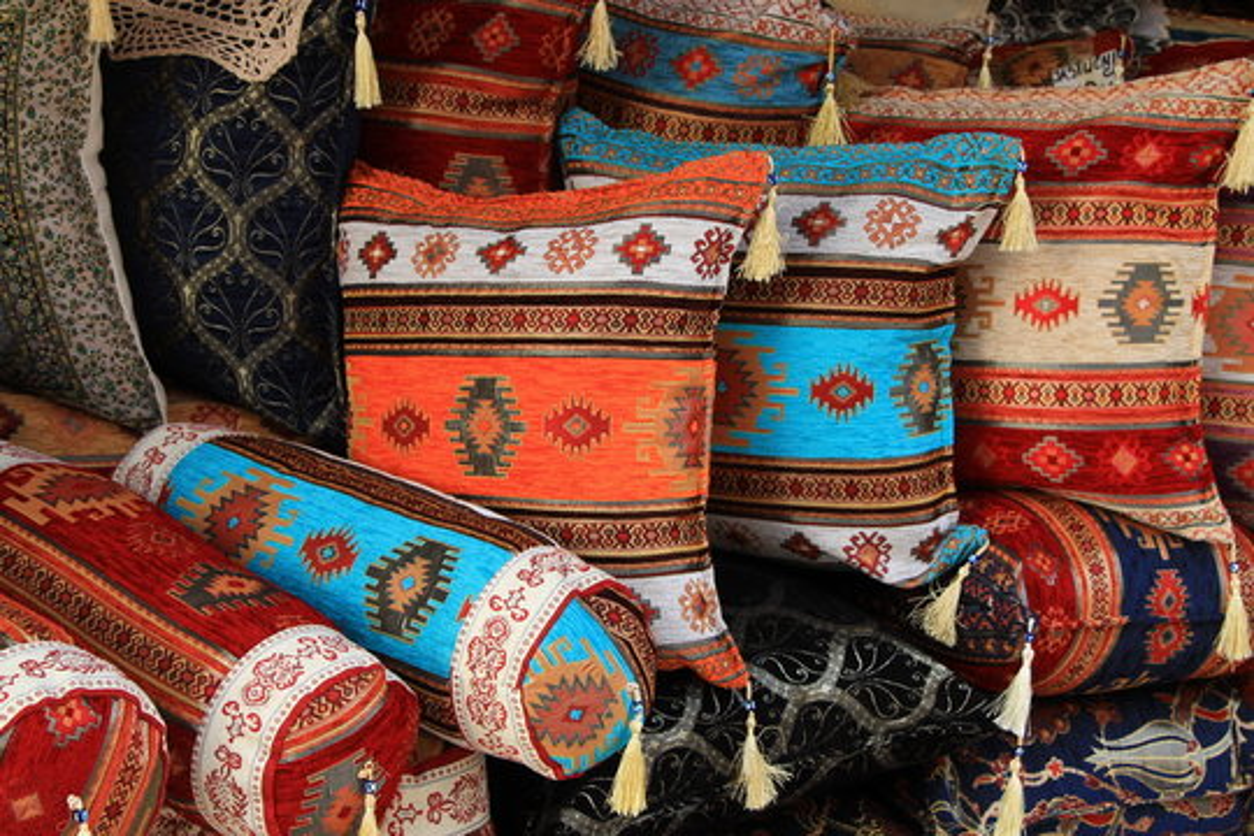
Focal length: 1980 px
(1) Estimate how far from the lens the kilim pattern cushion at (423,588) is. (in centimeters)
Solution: 145.9 cm.
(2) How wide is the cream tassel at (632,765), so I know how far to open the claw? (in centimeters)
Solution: 2.1 cm.
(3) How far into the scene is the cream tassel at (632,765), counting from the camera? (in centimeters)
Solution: 149.6 cm.
